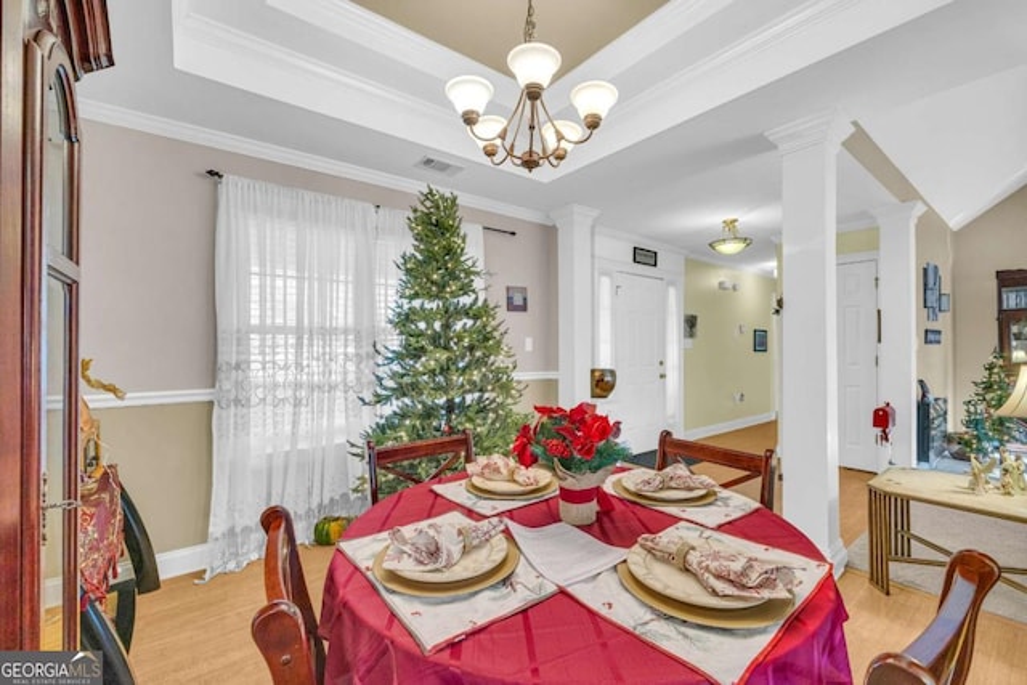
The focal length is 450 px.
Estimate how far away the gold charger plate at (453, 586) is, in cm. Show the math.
Edges: (374, 575), (520, 559)
Physical size ≈ 28.9 cm
Apparent size = √((520 - 374)² + (575 - 559)²) = 147 px
Distance from the camera = focal length · physical size / apparent size = 450 · 28.9 / 147 = 88.5 cm
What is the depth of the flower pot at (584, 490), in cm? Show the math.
Edges: (613, 466), (563, 521)
Physical size ≈ 19.6 cm
Apparent size = √((613 - 563)² + (521 - 466)²) = 74 px
Distance from the camera = focal length · physical size / apparent size = 450 · 19.6 / 74 = 119.2 cm
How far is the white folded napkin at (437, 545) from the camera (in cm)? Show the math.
Edges: (387, 547), (502, 533)
Physical size ≈ 24.6 cm
Apparent size = √((502 - 387)² + (547 - 533)²) = 116 px
Distance from the camera = focal length · physical size / apparent size = 450 · 24.6 / 116 = 95.4 cm
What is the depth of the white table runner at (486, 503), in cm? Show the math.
Edges: (431, 489), (557, 493)
Physical size ≈ 39.1 cm
Apparent size = √((557 - 431)² + (493 - 489)²) = 126 px
Distance from the camera = focal length · physical size / apparent size = 450 · 39.1 / 126 = 139.6 cm
